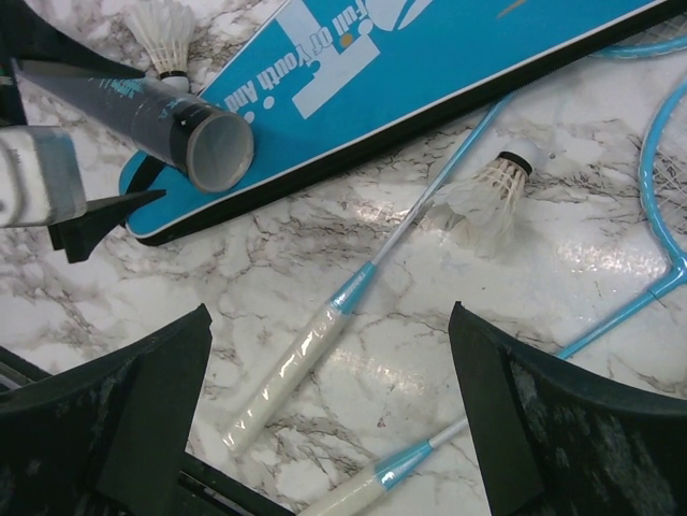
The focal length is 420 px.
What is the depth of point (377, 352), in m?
0.348
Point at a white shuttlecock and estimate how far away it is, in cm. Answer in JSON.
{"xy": [476, 206], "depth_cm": 26.9}
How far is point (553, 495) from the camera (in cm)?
7.6
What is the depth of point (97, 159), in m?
0.491
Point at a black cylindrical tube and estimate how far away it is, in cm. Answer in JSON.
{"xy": [199, 139], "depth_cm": 31.9}
